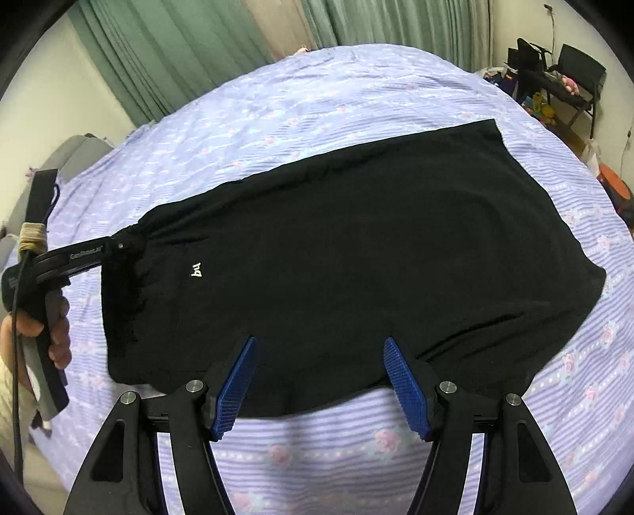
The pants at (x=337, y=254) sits 0.21 m from the camera.
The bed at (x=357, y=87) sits 0.41 m from the camera.
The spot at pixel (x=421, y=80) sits 0.40 m from the camera.
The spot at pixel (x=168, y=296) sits 0.22 m from the camera.
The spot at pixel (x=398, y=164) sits 0.25 m from the camera.
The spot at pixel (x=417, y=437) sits 0.14 m from the camera.
